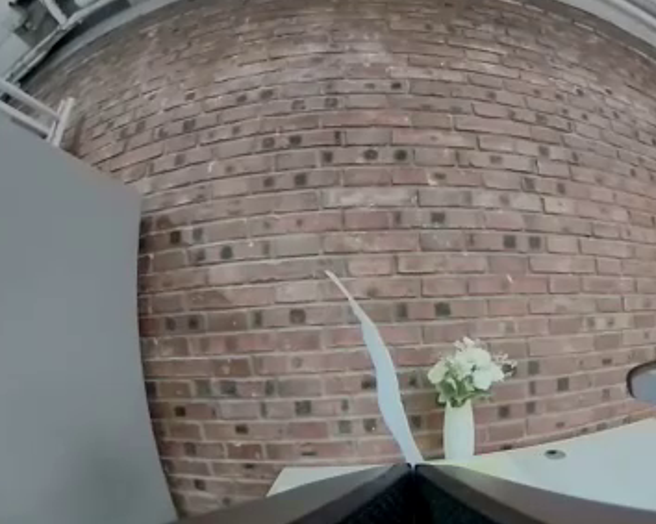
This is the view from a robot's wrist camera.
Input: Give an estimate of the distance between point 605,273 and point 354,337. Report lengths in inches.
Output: approximately 30.7 inches
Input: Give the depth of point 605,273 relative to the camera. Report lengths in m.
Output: approximately 0.577 metres
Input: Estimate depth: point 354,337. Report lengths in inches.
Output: approximately 26.4 inches
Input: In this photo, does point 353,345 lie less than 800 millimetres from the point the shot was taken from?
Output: yes
